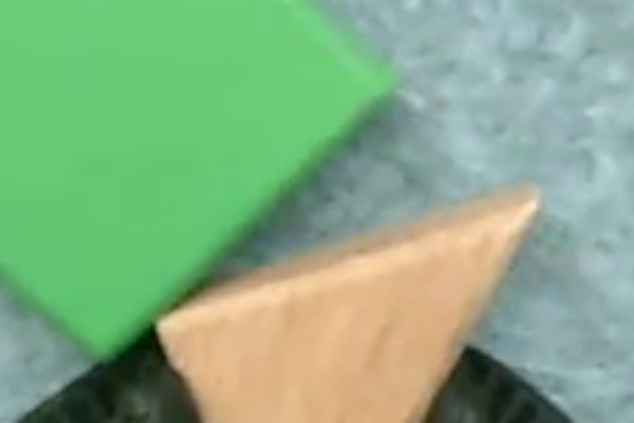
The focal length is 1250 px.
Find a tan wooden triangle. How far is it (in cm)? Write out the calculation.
Location: (312, 363)
Endpoints: (193, 300), (421, 422)
Span in the image = sqrt((421 - 193)^2 + (422 - 300)^2) = 259 px
Real span ≈ 2.2 cm
Depth = focal length * real span / span in the image = 1250 * 2.2 / 259 = 10.6 cm
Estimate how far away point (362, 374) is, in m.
0.104
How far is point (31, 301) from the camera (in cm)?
10.9
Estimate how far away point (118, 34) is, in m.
0.103
